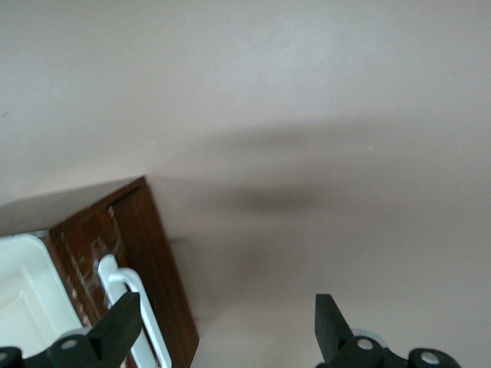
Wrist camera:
The lateral shift required before the jaws line up with the handle @ (113, 273) is 15.2 cm to the left.
The distance from the camera to the handle @ (113, 273) is 36.4 cm.
